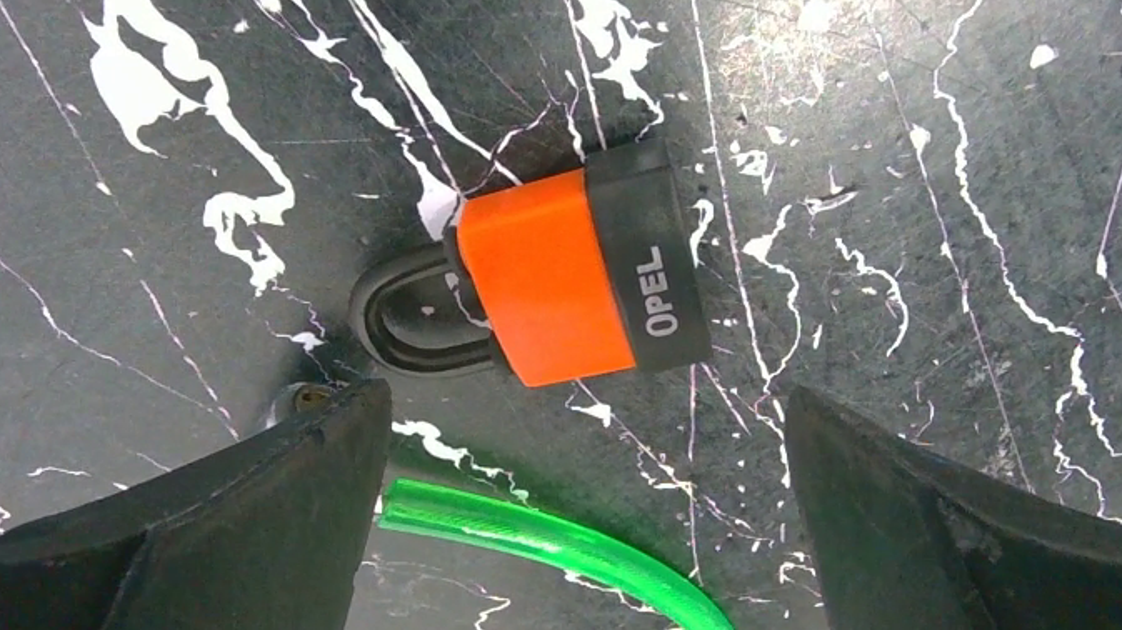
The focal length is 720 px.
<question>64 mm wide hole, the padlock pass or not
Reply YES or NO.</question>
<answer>YES</answer>
